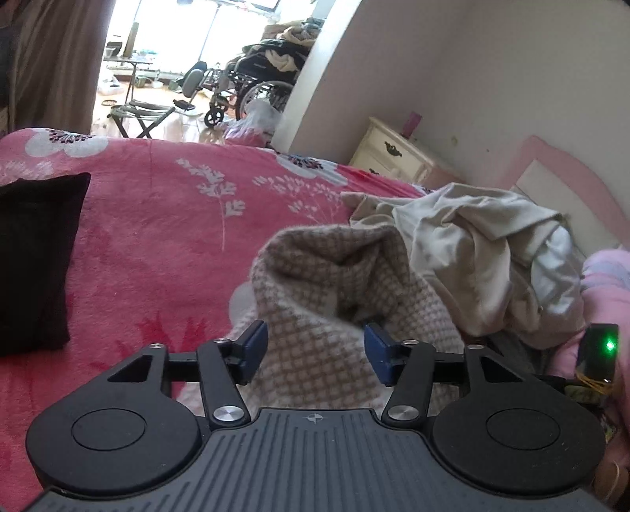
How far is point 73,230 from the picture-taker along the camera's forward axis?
27.3 centimetres

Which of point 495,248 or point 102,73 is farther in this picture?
point 102,73

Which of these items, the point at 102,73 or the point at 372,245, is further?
the point at 102,73

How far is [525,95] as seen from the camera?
3.846 feet

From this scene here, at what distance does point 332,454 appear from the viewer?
0.05 m

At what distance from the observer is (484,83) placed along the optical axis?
136.6cm

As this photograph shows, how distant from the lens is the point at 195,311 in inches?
12.97

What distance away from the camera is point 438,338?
334mm

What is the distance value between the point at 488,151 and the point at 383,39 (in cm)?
91.2

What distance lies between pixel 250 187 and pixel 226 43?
8.442ft

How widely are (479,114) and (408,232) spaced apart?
4.811 feet

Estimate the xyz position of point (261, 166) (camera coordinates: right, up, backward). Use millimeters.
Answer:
(-129, 213, -610)

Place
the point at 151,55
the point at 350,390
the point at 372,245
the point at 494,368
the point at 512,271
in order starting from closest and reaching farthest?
the point at 494,368 < the point at 350,390 < the point at 372,245 < the point at 512,271 < the point at 151,55

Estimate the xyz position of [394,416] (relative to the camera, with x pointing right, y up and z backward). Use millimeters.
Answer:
(18, -38, -65)

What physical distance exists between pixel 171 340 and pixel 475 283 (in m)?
0.50

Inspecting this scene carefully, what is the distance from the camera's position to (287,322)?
0.924ft

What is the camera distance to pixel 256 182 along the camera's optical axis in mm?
557

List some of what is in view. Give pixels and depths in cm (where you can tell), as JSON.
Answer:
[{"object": "folded black garment", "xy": [35, 260]}, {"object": "beige-and-white houndstooth knit garment", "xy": [347, 300], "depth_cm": 36.4}]
